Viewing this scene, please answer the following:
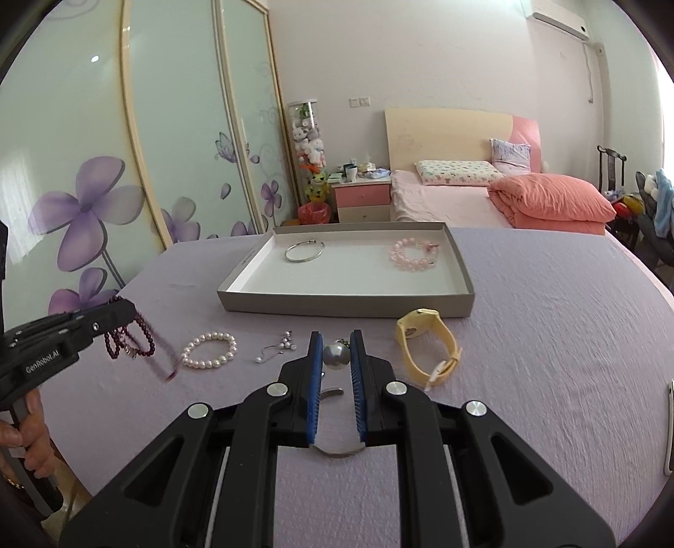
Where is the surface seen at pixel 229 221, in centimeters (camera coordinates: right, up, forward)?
(-61.5, 29.9, 139.5)

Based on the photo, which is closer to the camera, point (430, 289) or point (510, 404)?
point (510, 404)

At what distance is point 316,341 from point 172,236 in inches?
43.30

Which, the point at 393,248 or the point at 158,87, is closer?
the point at 393,248

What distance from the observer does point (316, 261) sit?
1.404 ft

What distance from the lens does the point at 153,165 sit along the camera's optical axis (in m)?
0.792

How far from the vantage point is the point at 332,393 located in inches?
8.73

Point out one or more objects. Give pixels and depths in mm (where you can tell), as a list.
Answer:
- yellow watch (426, 346): 255 mm
- pearl bracelet (209, 351)
- pearl earring (335, 354): 118 mm

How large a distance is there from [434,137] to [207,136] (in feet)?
5.768

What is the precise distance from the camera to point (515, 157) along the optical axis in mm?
1678

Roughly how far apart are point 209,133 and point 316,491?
1510 mm

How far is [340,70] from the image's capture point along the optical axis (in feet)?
5.715

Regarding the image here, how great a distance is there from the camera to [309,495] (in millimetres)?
143

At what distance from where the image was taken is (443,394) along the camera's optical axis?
204 millimetres

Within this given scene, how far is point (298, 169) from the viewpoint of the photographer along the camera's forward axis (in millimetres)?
2325

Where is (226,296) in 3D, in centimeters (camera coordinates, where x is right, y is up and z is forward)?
(-14.9, -3.1, 33.0)

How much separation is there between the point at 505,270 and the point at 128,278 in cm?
103.5

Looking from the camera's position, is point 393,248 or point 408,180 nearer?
point 393,248
